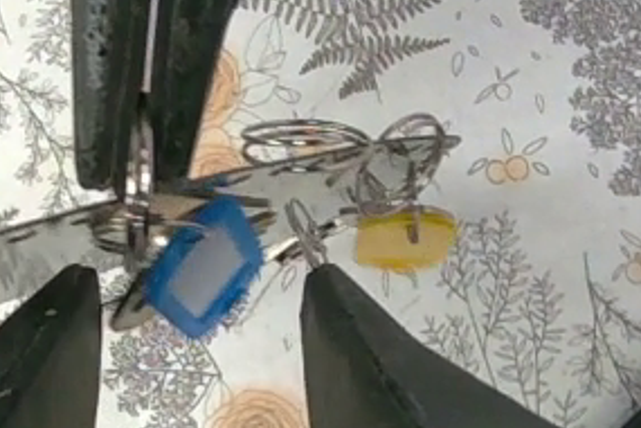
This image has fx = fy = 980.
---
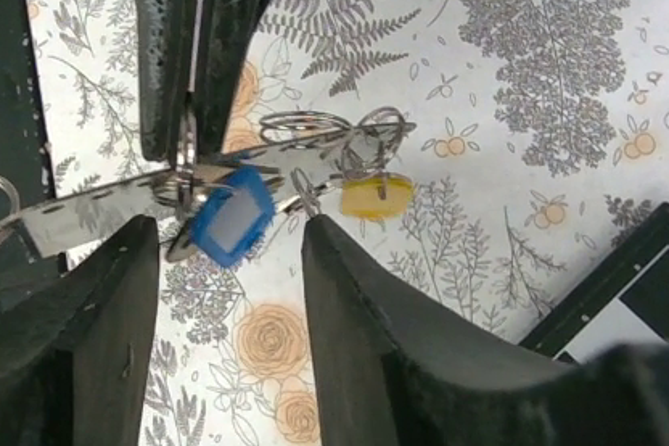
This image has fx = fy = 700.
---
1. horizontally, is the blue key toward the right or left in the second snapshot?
Left.
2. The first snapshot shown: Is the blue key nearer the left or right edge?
Left.
